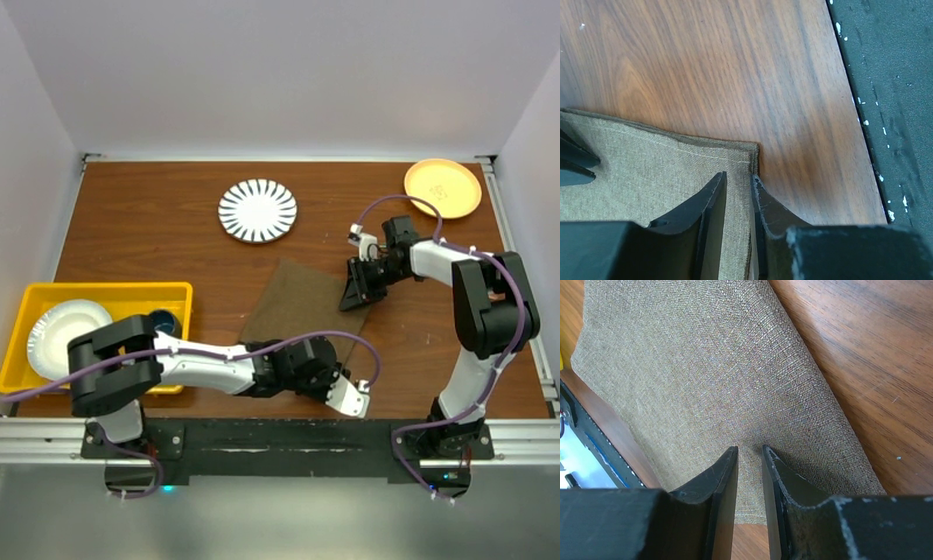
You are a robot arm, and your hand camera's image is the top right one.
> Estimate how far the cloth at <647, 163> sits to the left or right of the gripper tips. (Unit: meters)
0.083 to the left
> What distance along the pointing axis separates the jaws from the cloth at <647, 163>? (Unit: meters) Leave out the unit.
0.040
